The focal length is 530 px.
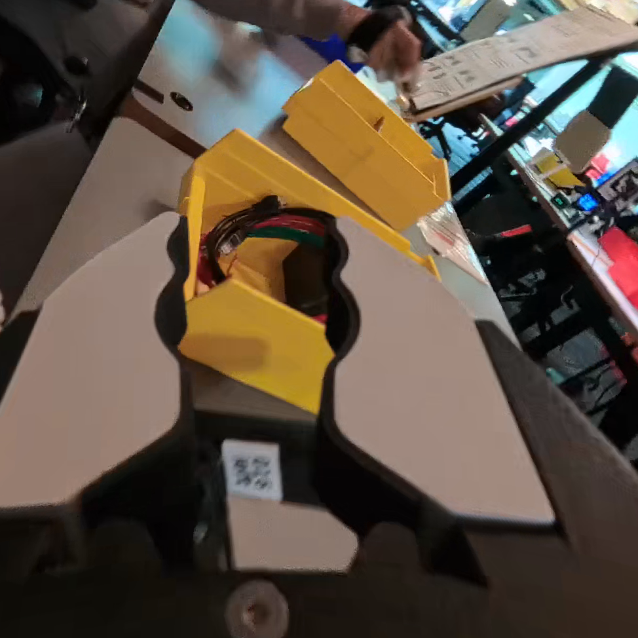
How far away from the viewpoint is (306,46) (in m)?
1.235

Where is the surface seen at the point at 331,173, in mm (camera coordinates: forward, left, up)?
(852, -17, 248)

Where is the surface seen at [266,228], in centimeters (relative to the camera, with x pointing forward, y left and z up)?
(52.4, 5.5, 9.7)

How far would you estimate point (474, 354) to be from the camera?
9.2 cm

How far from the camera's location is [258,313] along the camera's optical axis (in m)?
0.370

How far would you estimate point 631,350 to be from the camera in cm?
212.2

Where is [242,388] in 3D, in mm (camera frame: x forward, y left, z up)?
(445, 67, -52)

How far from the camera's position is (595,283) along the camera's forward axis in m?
2.124

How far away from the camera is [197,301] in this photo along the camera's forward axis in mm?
357

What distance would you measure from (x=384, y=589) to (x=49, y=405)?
0.050 metres

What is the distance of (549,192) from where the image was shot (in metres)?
2.691

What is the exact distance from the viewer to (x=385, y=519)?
0.075 m

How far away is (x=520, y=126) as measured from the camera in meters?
1.544
